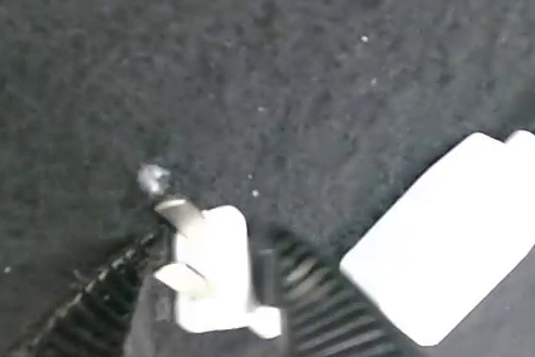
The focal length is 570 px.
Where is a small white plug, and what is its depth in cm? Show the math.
Position in the image: (212, 279)
Endpoints: (217, 330), (219, 208)
Span in pixels = sqrt((219 - 217)^2 + (330 - 208)^2) = 122 px
True span: about 2.5 cm
Distance from the camera = focal length * true span / span in pixels = 570 * 2.5 / 122 = 11.7 cm
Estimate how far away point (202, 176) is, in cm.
11.8
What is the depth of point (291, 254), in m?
0.117
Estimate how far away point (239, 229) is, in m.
0.121
